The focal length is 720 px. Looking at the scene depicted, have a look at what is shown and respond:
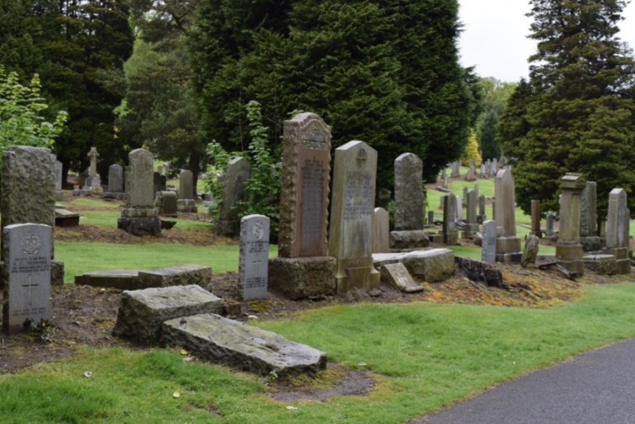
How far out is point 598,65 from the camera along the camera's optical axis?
33.8 m

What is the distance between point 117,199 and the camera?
32062 mm

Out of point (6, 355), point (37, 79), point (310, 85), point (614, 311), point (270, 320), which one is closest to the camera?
point (6, 355)

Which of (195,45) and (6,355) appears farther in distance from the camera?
(195,45)

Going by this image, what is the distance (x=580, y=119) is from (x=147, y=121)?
21.2 metres

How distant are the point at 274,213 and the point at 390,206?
6479 mm

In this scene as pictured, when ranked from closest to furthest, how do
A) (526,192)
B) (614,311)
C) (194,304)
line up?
(194,304)
(614,311)
(526,192)

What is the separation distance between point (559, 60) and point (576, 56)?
0.88m

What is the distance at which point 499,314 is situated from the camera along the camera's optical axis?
1165 cm

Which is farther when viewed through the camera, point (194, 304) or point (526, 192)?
point (526, 192)

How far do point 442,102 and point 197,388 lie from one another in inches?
809

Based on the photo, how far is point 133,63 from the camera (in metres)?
46.4

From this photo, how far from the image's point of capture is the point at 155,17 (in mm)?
39562

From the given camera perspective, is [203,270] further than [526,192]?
No

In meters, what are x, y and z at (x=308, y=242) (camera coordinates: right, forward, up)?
(-0.15, 11.73, -0.50)

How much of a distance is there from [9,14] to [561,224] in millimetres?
29415

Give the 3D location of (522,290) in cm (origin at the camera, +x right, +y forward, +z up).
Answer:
(418, 1457, -160)

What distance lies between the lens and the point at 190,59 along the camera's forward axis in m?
27.5

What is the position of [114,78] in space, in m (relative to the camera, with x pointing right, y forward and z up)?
(-10.69, 37.72, 7.02)

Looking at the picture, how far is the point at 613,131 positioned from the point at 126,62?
31.2 m

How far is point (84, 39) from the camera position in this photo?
131ft

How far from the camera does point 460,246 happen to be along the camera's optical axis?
87.5 ft

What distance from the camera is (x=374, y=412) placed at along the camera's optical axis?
21.8ft
